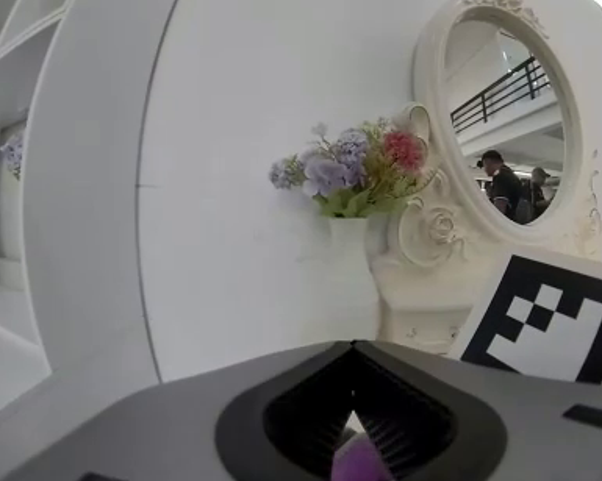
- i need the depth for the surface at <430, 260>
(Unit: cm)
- Approximately 39.2 centimeters.
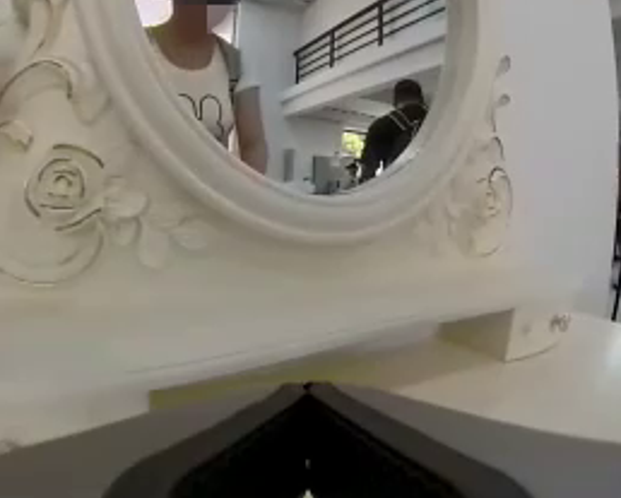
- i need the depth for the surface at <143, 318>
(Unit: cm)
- Approximately 31.0 centimeters.
